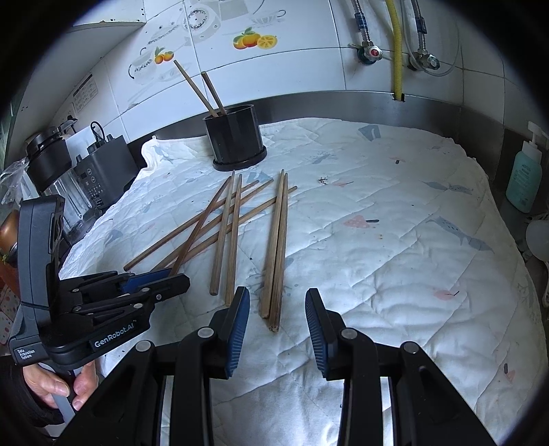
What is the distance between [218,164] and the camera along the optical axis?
390 millimetres

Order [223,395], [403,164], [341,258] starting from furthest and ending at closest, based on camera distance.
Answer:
[403,164] > [341,258] > [223,395]

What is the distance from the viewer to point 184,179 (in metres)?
0.403

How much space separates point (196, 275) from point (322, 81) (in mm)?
461

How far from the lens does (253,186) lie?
318mm

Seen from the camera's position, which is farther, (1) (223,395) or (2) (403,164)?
(2) (403,164)

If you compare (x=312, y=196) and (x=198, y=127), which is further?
(x=198, y=127)

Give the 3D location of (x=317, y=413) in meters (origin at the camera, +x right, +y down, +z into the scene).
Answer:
(0.026, 0.108, 0.093)

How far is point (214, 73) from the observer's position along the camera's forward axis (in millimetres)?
380

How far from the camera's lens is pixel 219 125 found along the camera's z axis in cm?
32.9

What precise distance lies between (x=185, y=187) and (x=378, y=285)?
0.361 m

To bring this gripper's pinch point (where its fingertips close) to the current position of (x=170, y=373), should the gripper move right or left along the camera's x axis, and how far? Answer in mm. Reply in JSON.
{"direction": "left", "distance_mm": 41}

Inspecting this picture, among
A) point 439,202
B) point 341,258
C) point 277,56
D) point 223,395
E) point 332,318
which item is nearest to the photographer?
point 332,318

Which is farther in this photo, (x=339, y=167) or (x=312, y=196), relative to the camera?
(x=339, y=167)

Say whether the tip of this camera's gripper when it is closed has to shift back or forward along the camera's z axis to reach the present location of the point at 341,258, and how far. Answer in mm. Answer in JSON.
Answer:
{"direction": "forward", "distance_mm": 52}

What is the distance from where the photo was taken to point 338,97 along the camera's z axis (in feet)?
1.202

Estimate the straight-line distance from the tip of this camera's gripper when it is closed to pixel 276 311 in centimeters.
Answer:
3.1

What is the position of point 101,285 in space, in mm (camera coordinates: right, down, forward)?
(-161, 45, 142)

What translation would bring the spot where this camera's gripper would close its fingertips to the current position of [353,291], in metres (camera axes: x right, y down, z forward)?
(0.061, 0.007, 0.027)

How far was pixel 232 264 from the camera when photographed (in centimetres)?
20.0

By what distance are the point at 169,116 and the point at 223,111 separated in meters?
0.290

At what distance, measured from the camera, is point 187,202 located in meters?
0.322

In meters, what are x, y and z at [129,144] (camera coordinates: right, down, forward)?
(-0.464, -0.294, 0.501)

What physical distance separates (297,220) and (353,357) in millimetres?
185

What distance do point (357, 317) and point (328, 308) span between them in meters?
0.023

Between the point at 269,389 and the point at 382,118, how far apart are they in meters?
0.510

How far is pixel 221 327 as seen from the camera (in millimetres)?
81
